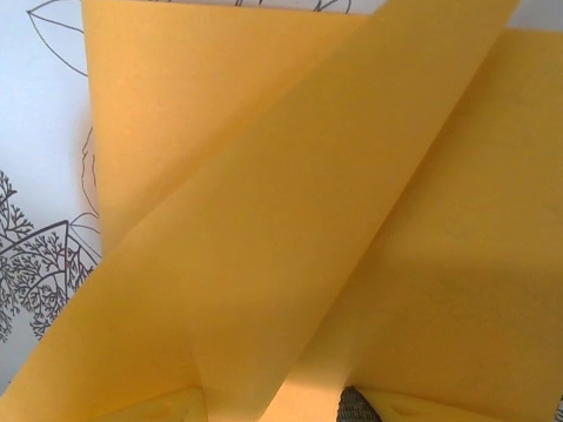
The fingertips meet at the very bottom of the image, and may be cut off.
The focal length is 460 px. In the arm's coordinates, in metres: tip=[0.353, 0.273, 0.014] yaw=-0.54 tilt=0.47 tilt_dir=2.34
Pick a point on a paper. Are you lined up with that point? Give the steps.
Paper: pixel (369, 220)
Going straight down, the gripper lands at: (290, 397)
Offset right in the picture ≈ 0.015 m
Offset up in the picture ≈ 0.041 m
Picture right, in the arm's axes = (cos(yaw), sin(yaw)) = (cos(-0.54), sin(-0.54)) = (0.858, -0.514)
Picture up, in the arm's axes = (-sin(yaw), cos(yaw)) = (0.514, 0.858)
Move = offset right × picture right + offset up × picture up = 0.015 × (0.858, -0.514) + 0.041 × (0.514, 0.858) = (0.034, 0.027) m
Goal = tip + move = (0.353, 0.273) + (0.034, 0.027) = (0.387, 0.300) m
Length of the move = √(0.034² + 0.027²) = 0.043 m
Lined up (within 0.02 m)? 0.043 ≥ 0.02, so no
